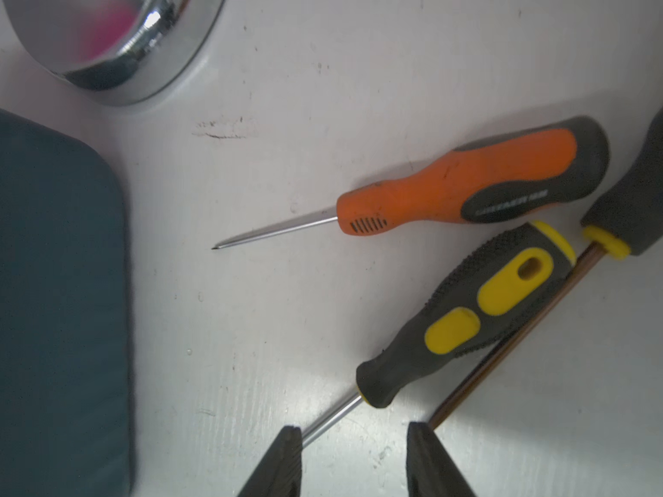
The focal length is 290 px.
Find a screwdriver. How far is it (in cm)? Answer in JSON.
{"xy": [508, 174], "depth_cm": 8.7}
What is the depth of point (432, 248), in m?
0.116
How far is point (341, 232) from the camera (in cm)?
12.9
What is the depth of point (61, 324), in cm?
12.3
